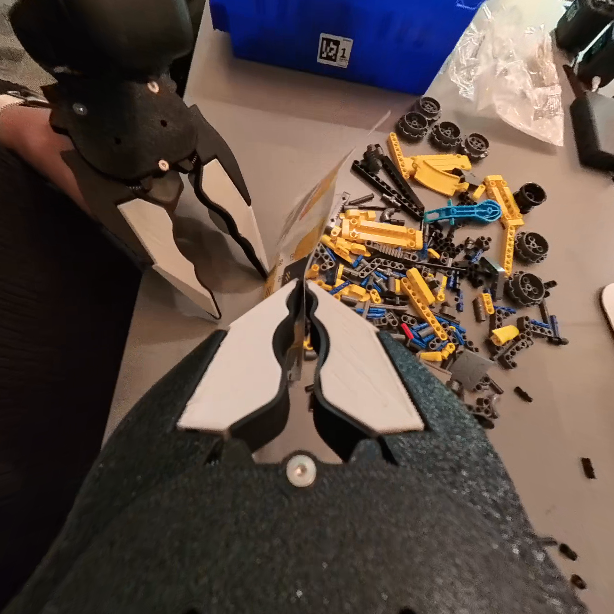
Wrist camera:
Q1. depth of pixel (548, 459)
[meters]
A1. 0.229m

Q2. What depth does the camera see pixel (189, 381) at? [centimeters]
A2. 7.6cm

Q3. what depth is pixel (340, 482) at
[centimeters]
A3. 5.0cm

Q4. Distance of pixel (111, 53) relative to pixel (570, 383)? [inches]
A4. 15.9in

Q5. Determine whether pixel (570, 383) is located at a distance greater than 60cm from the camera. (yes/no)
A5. no

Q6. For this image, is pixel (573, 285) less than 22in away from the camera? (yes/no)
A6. yes

